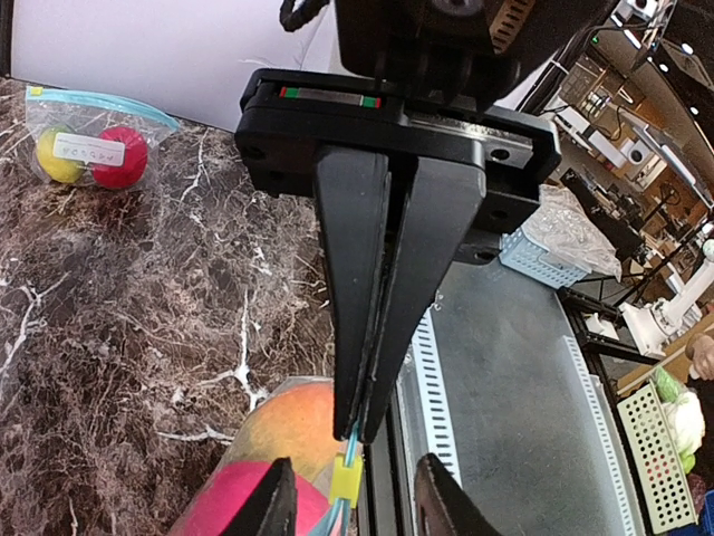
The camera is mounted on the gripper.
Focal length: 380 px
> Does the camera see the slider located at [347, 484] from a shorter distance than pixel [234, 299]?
Yes.
